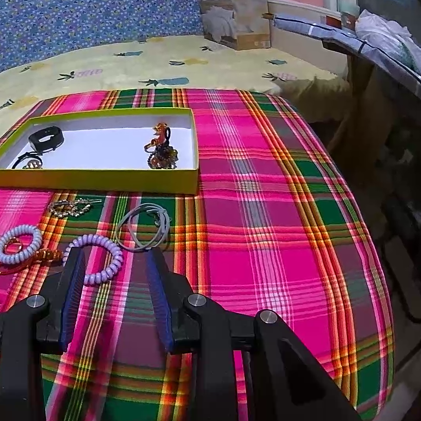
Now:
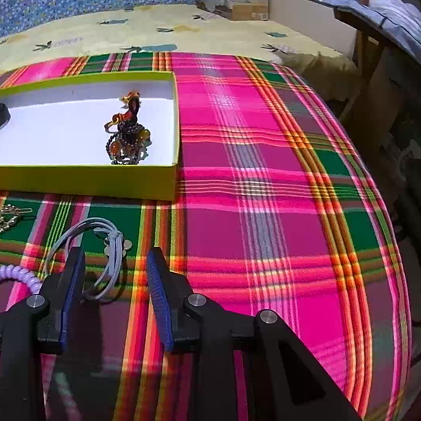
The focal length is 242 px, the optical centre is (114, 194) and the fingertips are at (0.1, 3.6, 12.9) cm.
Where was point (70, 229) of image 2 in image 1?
[130, 212]
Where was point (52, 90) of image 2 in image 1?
[96, 119]
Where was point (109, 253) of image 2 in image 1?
[160, 223]
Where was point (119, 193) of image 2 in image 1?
[160, 189]
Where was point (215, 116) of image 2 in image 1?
[221, 140]
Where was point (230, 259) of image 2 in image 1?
[233, 226]
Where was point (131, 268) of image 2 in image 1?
[172, 232]
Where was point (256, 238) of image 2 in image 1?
[250, 215]
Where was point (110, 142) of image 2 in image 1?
[150, 158]
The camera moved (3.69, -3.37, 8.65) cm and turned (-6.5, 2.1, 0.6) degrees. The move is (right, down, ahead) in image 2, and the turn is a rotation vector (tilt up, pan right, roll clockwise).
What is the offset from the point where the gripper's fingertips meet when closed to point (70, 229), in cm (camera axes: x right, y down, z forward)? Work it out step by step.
Same point in image 1: (130, 212)
Lens distortion: small
Corrected for the turn = (130, 212) rotated by (6.5, -2.1, -0.6) degrees = (121, 184)
Shift in x = 121 - 70 = 51 px
Pixels from centre = 121 - 114 = 7 px
Depth = (focal length × move right - pixels from centre × move ahead) / shift = (242 × 3.69 - 7 × 8.65) / 51 = (892.98 - 60.55) / 51 = 832.43 / 51 = 16.3 cm
Right of the camera = (x - centre x) × depth / focal length = (70 - 114) × 16.3 / 242 = -3.0 cm
Down from the camera = (y - centre y) × depth / focal length = (229 - 194) × 16.3 / 242 = 2.4 cm
From the fingertips = (right, down, depth) - fingertips = (-3.0, 2.4, 16.3) - (0.1, 3.6, 12.9) = (-3.1, -1.2, 3.4) cm
Between the fingers? no
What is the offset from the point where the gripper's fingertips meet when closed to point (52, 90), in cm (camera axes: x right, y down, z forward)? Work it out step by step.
Same point in image 1: (96, 119)
Lens distortion: too large to triangulate
Depth by eye ≈ 27.4 cm
Right of the camera ≈ -7.7 cm
Down from the camera ≈ -12.9 cm
From the fingertips = (right, down, depth) - fingertips = (-7.7, -12.9, 27.4) - (0.1, 3.6, 12.9) = (-7.8, -16.5, 14.5) cm
Between the fingers? no
